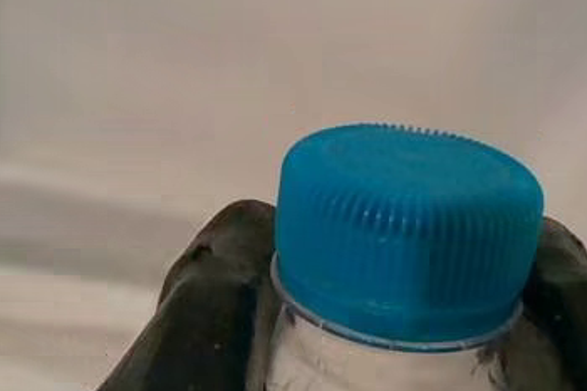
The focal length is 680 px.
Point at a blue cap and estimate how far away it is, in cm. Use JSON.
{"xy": [410, 225], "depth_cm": 6.4}
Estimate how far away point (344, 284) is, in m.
0.068
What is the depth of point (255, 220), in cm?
8.5
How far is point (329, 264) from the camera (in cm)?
6.8
